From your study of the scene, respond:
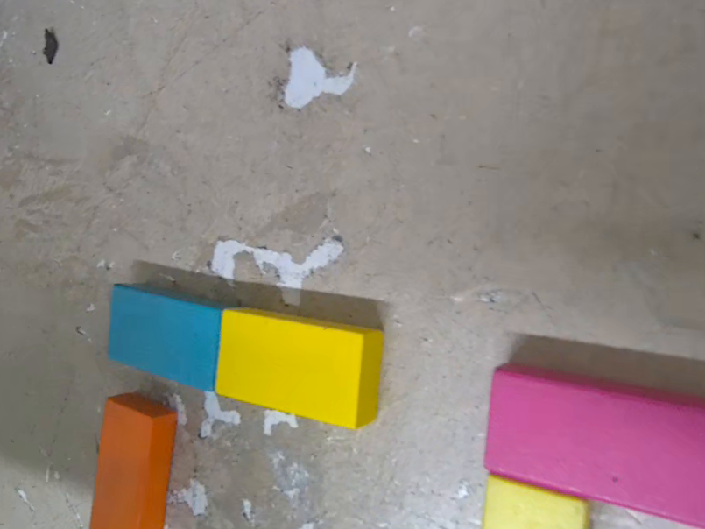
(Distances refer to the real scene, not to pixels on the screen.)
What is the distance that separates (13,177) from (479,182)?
243mm

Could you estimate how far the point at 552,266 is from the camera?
0.177 meters

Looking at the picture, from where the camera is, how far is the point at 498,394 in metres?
0.169

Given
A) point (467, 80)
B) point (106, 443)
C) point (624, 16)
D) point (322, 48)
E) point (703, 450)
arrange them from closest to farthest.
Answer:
point (703, 450) → point (624, 16) → point (467, 80) → point (322, 48) → point (106, 443)

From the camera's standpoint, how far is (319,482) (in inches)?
8.52

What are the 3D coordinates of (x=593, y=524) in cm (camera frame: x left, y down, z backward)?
(-7.1, 7.1, -16.9)

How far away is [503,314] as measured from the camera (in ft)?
0.604

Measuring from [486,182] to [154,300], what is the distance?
136 mm

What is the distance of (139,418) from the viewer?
242 millimetres

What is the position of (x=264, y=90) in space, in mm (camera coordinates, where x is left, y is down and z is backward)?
(33, -62, -233)

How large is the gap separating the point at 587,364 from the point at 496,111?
0.256ft

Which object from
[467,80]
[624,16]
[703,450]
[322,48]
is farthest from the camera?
[322,48]

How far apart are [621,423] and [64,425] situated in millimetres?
249

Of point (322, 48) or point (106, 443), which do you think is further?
point (106, 443)

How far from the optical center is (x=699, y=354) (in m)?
0.157

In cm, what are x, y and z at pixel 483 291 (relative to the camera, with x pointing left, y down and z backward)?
(-4.3, 0.8, -18.7)

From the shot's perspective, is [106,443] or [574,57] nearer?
[574,57]

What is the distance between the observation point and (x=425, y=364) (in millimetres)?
197

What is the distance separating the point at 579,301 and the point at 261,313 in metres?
0.110

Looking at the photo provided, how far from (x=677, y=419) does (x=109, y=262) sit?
0.766 ft

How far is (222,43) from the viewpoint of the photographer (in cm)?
24.4

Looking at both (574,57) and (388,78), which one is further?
(388,78)

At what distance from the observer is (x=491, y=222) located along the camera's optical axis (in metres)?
0.187
